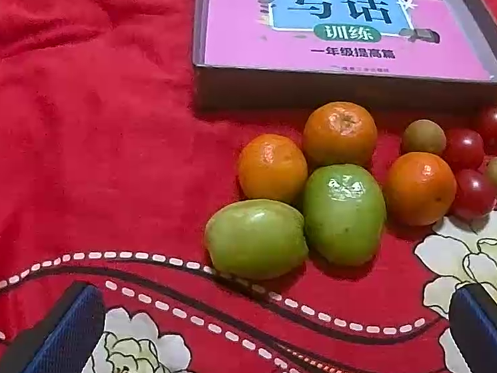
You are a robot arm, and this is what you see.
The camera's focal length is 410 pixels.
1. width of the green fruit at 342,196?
4.1 centimeters
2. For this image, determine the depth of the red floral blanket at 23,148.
22.1 centimeters
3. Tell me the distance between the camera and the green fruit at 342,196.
20.5 centimeters
